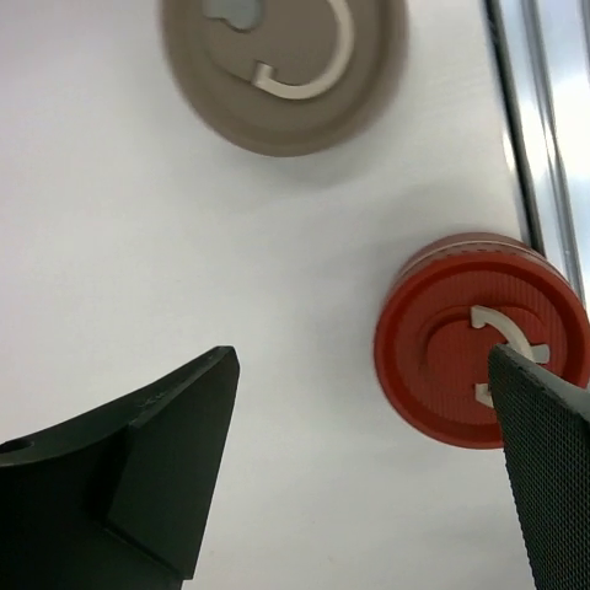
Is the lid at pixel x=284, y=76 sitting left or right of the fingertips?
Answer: Left.
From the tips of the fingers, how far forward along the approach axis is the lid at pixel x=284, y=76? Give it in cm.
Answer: 14.1 cm.
